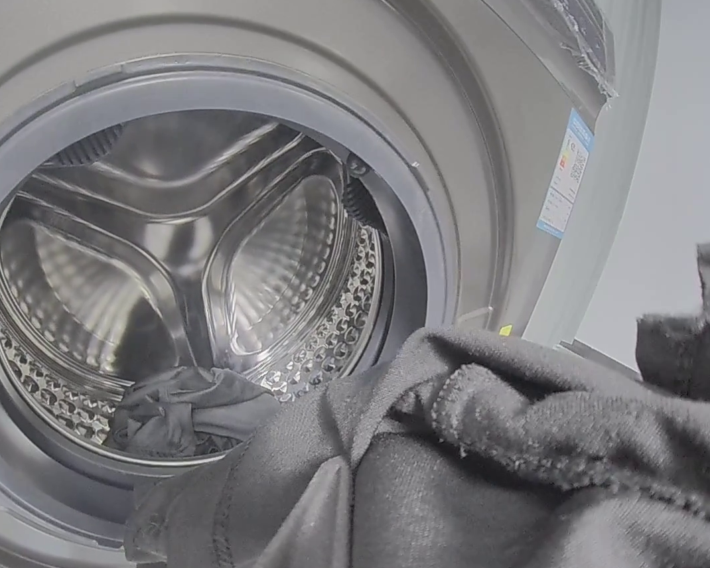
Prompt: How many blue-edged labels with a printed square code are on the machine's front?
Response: There is one such label.

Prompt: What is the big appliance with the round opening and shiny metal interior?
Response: It is a front-loading washing machine.

Prompt: So how far away from us is the drum @ (184, 251) in this picture?
Response: Approx. 405 millimeters.

Prompt: which is deeper the point at (197, 4) or the point at (307, 306)
Response: The point at (307, 306).

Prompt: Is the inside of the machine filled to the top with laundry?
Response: No, most of the space inside is empty.

Prompt: Please tell me the depth of the point at (253, 175) as seen from the camera.
Response: Approx. 424 millimeters.

Prompt: depth from camera for the point at (474, 190)
Response: Approx. 227 millimeters.

